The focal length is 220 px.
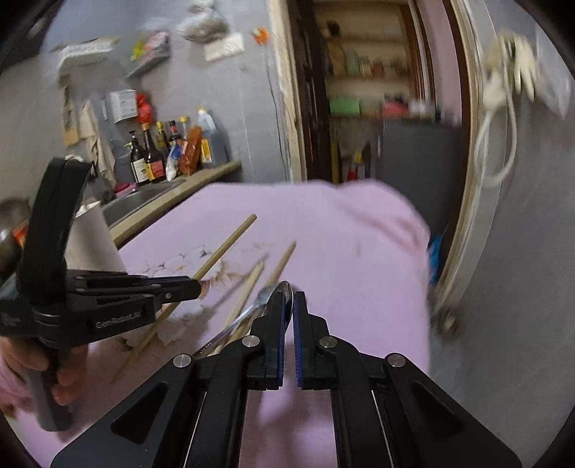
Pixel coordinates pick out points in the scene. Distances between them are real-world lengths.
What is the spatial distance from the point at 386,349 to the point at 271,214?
0.283 metres

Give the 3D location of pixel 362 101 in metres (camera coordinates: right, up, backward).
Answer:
(0.680, 1.218, -1.585)

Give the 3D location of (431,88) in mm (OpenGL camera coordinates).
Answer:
(1166, 1209, -1147)

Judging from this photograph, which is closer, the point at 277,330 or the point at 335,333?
the point at 277,330

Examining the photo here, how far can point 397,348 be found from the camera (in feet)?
0.464

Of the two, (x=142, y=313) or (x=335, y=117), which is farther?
(x=335, y=117)

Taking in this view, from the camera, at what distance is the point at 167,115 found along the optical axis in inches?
32.86

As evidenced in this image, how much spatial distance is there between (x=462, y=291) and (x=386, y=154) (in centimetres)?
78.6

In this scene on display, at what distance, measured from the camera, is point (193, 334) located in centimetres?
18.6

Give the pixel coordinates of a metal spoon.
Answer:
(286, 293)

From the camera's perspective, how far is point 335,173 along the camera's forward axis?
1761mm

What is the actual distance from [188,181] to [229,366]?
737mm

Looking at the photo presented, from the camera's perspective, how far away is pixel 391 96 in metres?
1.496

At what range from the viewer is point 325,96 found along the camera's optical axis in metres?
1.330

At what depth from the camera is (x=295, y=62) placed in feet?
2.068

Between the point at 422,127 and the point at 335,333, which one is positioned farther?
the point at 422,127

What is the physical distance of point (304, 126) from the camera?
2.619 feet

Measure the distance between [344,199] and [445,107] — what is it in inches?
57.69

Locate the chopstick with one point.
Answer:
(230, 245)
